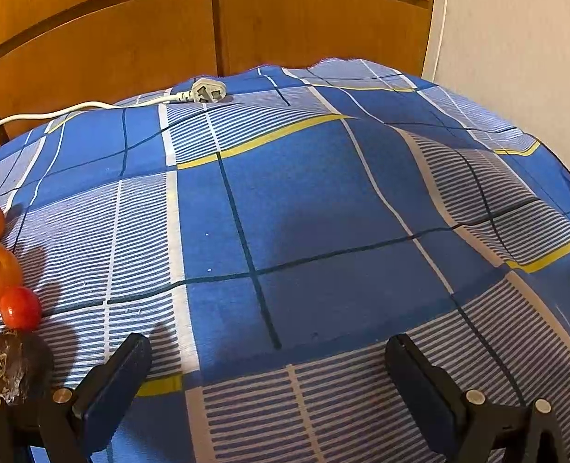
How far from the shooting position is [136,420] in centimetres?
8.2

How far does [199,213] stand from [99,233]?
0.220 feet

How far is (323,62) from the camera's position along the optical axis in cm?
39.6

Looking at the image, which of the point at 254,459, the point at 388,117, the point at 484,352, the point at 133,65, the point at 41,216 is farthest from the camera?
the point at 133,65

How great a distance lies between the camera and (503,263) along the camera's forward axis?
0.433 ft

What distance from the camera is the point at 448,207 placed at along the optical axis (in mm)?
178

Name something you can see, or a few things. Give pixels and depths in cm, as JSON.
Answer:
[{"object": "white plug", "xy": [208, 92], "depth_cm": 26.7}]

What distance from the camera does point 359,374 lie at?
103 mm

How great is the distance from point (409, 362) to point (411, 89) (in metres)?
0.398

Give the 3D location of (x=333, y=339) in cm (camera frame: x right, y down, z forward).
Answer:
(2.1, 4.5, 11.4)

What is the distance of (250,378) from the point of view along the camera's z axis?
100mm

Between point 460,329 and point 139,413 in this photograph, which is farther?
point 460,329

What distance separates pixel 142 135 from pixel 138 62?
194 millimetres

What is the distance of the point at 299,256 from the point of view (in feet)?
0.476

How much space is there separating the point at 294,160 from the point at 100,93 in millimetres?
333

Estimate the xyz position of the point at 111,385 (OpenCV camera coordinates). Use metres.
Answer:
(-0.051, 0.046, 0.064)

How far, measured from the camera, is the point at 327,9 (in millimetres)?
342

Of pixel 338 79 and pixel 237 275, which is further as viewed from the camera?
pixel 338 79
